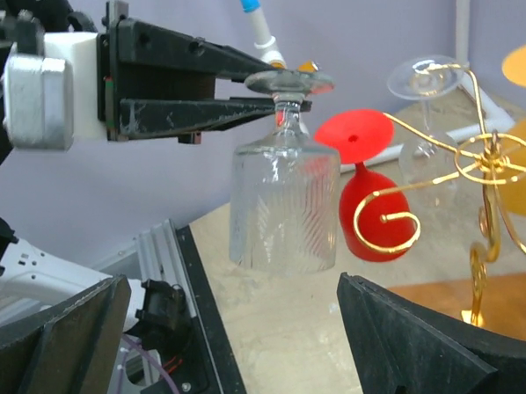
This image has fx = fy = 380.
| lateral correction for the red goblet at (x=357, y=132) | right |
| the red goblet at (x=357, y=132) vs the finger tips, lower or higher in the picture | higher |
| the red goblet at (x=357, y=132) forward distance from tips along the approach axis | 213 mm |
